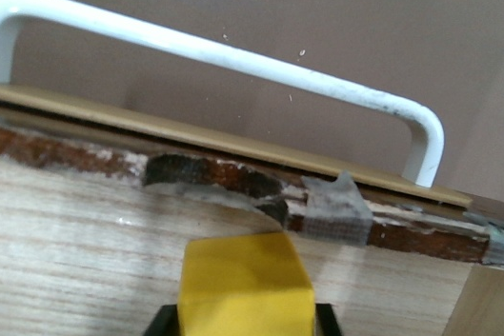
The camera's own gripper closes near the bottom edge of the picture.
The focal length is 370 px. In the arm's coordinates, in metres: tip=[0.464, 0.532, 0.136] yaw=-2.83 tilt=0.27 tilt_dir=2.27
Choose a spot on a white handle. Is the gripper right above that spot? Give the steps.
White handle: pixel (212, 47)
Going straight down, the gripper lands at: (246, 320)
Offset right in the picture ≈ -0.007 m
Offset up in the picture ≈ 0.114 m
Picture right, in the arm's axes = (cos(yaw), sin(yaw)) = (cos(-2.83), sin(-2.83)) = (-0.952, -0.307)
Picture up, in the arm's axes = (-sin(yaw), cos(yaw)) = (0.307, -0.952)
Move = offset right × picture right + offset up × picture up = -0.007 × (-0.952, -0.307) + 0.114 × (0.307, -0.952) = (0.042, -0.106) m
Target = tip + move = (0.464, 0.532) + (0.042, -0.106) = (0.506, 0.426) m
Length of the move = √(0.042² + (-0.106)²) = 0.114 m
Lined up (within 0.02 m)? 0.114 ≥ 0.02, so no
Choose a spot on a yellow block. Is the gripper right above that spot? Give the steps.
Yellow block: pixel (245, 322)
Going straight down, the gripper lands at: (246, 320)
Offset right in the picture ≈ -0.001 m
Offset up in the picture ≈ 0.022 m
Picture right, in the arm's axes = (cos(yaw), sin(yaw)) = (cos(-2.83), sin(-2.83)) = (-0.952, -0.307)
Picture up, in the arm's axes = (-sin(yaw), cos(yaw)) = (0.307, -0.952)
Move = offset right × picture right + offset up × picture up = -0.001 × (-0.952, -0.307) + 0.022 × (0.307, -0.952) = (0.008, -0.021) m
Target = tip + move = (0.464, 0.532) + (0.008, -0.021) = (0.472, 0.511) m
Length of the move = √(0.008² + (-0.021)²) = 0.022 m
Lined up (within 0.02 m)? 0.022 ≥ 0.02, so no
